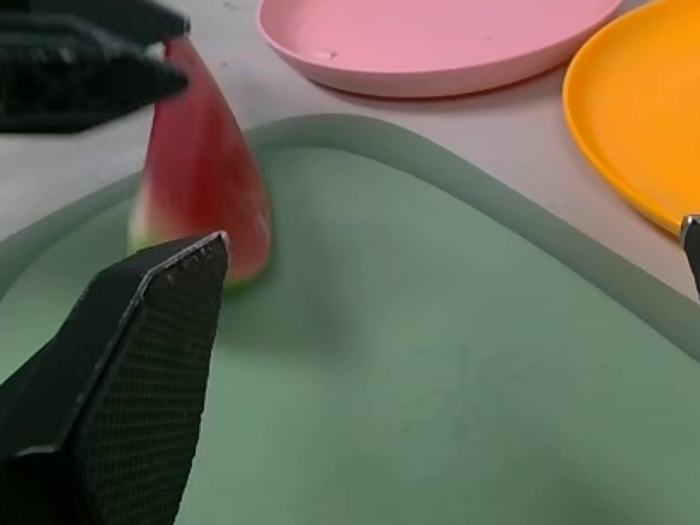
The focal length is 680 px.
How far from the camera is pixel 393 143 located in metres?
0.279

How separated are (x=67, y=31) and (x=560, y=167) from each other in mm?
173

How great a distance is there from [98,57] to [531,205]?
5.84 inches

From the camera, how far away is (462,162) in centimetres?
26.0

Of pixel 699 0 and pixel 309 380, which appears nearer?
pixel 309 380

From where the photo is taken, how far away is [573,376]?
0.182 metres

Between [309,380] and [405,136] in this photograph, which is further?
[405,136]

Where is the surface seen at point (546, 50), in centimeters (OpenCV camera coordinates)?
(8.4, -9.0, 27.8)

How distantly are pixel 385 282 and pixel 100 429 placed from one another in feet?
0.532

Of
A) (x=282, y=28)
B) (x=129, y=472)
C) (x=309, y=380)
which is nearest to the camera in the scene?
(x=129, y=472)

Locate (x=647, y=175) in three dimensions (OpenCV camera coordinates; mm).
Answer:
(104, -30, 229)

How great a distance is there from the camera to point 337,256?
235 mm

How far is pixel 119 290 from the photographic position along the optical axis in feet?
0.249

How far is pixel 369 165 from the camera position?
0.885 ft

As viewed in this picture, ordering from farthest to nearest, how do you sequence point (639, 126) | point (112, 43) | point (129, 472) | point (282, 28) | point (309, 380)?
point (282, 28) → point (639, 126) → point (309, 380) → point (112, 43) → point (129, 472)

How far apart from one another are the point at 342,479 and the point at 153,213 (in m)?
0.096

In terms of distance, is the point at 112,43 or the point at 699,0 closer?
the point at 112,43

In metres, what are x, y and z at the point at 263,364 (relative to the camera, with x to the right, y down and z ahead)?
(-0.025, 0.030, 0.207)

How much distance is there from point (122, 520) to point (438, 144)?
223mm

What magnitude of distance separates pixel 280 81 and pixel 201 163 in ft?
0.450

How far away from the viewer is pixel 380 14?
37.7cm

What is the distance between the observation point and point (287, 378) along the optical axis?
20.1cm

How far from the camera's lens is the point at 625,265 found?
0.208 m
